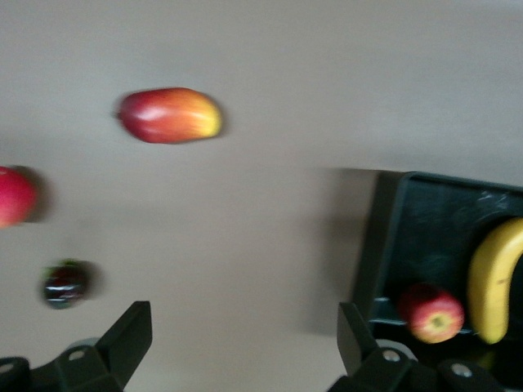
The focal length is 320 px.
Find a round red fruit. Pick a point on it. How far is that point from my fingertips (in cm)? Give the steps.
Where the fingertips would meet: at (244, 319), depth ≈ 16.4 cm
Round red fruit: at (15, 196), depth ≈ 39.0 cm
Ahead = object depth - fingertip depth = 39.0 - 16.4 = 22.6 cm
Right of the fingertips ≈ -29.9 cm
Down from the fingertips ≈ -6.6 cm
Distance = √(ahead² + right² + down²) = √(22.6² + (-29.9)² + (-6.6)²) = 38.1 cm
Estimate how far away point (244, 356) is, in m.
0.489
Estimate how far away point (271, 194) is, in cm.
43.6
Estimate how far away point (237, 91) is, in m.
0.408
